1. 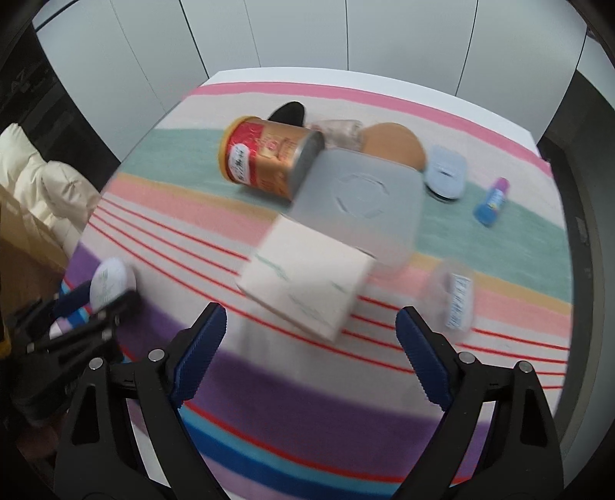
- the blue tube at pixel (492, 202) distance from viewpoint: 14.5cm
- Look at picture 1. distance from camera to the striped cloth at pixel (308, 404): 11.9cm
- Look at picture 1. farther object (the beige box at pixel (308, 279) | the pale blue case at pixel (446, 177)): the pale blue case
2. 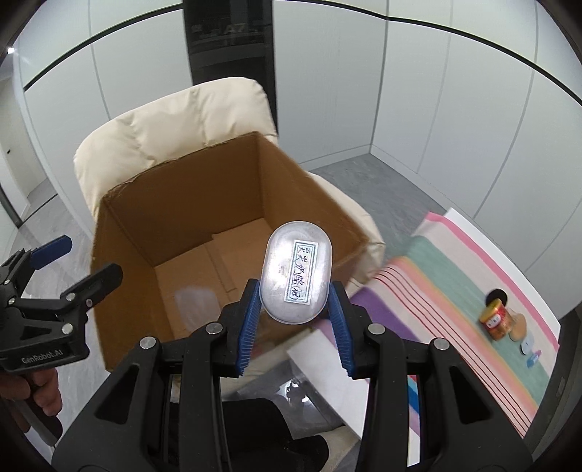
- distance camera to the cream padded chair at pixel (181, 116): 43.4cm
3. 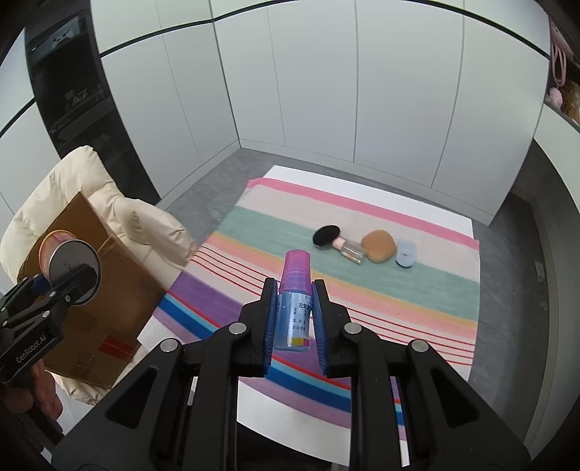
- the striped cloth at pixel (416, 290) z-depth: 32.8cm
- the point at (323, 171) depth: 132.4cm
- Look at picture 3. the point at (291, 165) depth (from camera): 139.8cm
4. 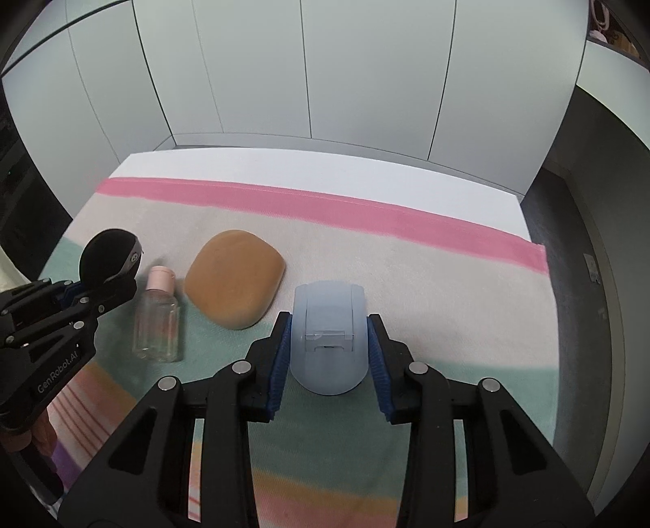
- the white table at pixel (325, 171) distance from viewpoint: 21.7cm
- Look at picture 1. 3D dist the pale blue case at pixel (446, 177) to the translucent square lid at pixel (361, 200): 8.8cm
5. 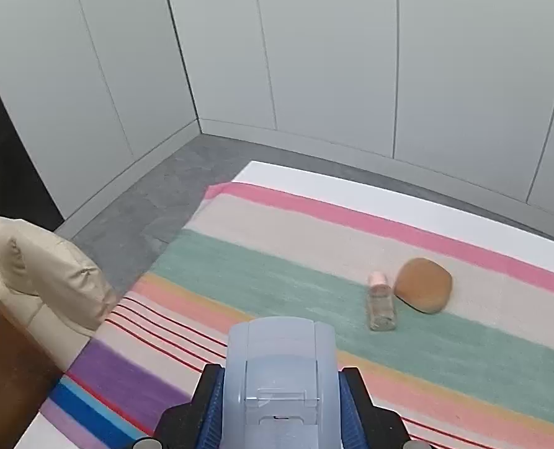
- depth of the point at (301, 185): 55.3cm
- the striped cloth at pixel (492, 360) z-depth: 31.8cm
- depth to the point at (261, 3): 112.1cm
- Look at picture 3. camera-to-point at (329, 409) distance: 22.6cm
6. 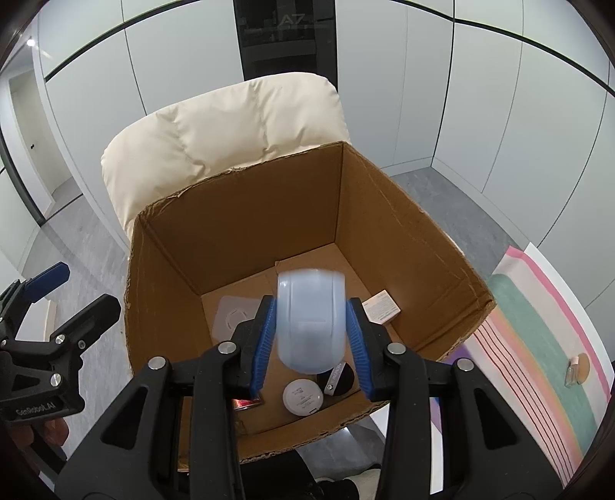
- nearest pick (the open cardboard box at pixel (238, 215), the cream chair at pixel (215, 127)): the open cardboard box
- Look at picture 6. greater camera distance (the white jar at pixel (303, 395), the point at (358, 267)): the point at (358, 267)
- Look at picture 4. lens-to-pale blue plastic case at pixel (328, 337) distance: 10.7cm
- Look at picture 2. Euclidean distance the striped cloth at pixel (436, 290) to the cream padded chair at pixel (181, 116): 65.8cm
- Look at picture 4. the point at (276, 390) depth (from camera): 7.5cm
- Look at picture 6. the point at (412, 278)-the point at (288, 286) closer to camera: the point at (288, 286)
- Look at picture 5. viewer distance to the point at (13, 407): 31.1cm
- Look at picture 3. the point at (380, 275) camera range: 35.7cm
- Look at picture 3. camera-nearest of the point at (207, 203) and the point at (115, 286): the point at (115, 286)
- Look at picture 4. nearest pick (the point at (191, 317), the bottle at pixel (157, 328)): the bottle at pixel (157, 328)
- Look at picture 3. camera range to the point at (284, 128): 130.1cm
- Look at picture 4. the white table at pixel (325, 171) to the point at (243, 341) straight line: 15.8cm
